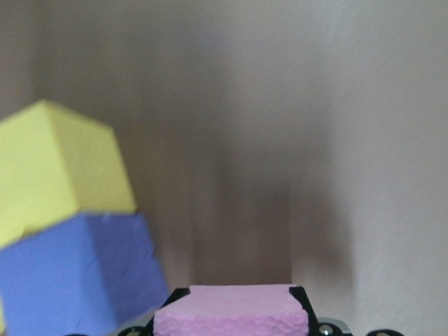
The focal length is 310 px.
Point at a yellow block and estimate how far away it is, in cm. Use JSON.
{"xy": [63, 170], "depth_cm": 15.6}
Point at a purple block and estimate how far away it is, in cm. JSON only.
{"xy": [85, 276], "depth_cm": 14.9}
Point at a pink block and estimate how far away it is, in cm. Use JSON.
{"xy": [224, 333], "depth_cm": 10.8}
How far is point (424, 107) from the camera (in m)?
0.19
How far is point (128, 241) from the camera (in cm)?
17.8
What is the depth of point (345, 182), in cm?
19.3
